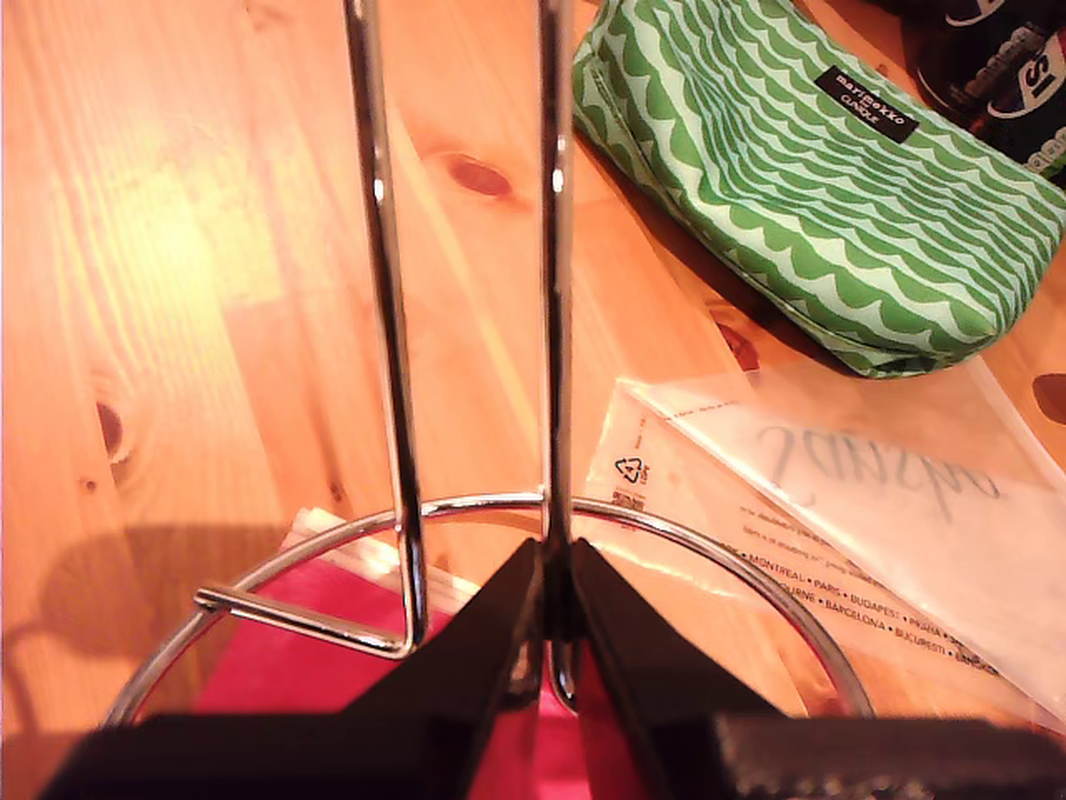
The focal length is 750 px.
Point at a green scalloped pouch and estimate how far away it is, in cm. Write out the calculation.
Location: (800, 185)
Edge pixels: (591, 28), (1016, 321)
Apparent span = sqrt((1016 - 591)^2 + (321 - 28)^2) = 516 px
Real span: about 21.1 cm
Distance from the camera = focal length * real span / apparent span = 750 * 21.1 / 516 = 30.7 cm
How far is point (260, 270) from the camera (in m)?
0.278
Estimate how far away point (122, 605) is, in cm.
21.9
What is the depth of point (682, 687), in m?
0.083
